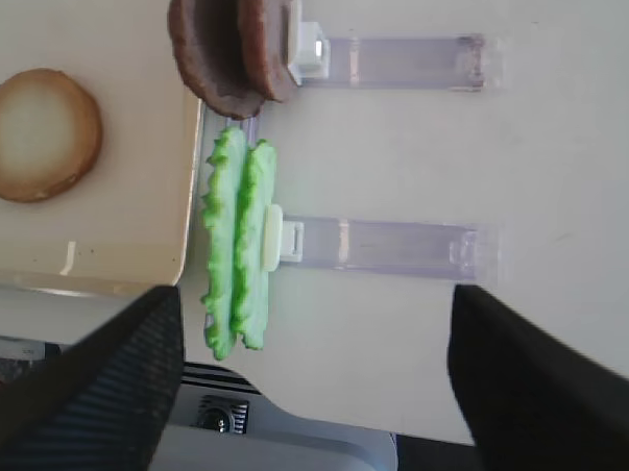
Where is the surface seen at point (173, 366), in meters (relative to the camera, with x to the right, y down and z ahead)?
(-0.032, 0.029, 0.117)

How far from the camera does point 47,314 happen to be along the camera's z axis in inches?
14.41

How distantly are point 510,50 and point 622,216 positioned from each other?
0.413 feet

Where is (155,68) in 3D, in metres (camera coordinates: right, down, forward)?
(-0.115, -0.122, 0.368)

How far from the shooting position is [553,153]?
1.054 feet

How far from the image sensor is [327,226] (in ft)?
1.119

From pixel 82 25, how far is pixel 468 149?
11.68 inches

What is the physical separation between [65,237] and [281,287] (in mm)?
162

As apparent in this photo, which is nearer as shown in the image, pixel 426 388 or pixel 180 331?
pixel 180 331

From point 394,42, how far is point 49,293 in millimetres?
292

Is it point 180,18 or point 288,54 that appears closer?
point 180,18

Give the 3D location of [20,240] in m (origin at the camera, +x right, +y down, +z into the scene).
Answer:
(-0.214, 0.003, 0.375)

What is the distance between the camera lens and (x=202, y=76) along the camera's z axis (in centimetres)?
28.1

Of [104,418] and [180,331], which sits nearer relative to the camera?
[104,418]

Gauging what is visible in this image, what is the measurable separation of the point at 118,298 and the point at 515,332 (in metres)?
0.295

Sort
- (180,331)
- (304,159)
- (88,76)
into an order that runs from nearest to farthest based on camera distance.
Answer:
(180,331) → (304,159) → (88,76)

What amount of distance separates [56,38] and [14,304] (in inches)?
7.87

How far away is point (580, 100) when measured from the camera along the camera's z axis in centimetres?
32.1

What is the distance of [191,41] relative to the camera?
0.889 ft

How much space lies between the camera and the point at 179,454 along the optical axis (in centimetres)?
58.0

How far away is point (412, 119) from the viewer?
33.7 cm

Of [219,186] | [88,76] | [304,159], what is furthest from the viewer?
[88,76]

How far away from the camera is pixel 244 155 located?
0.866 feet
